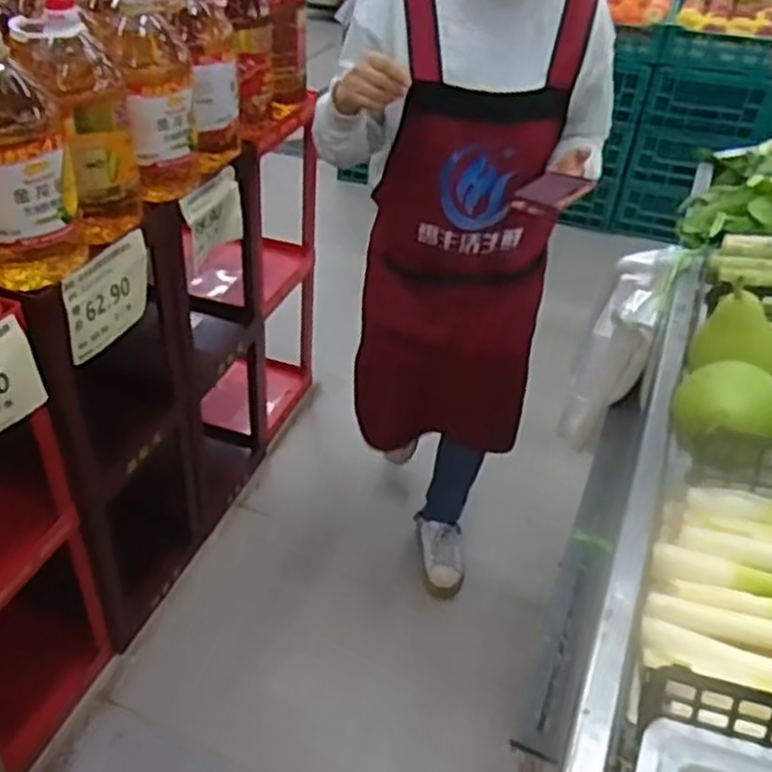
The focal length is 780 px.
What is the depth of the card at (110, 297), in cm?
124.2
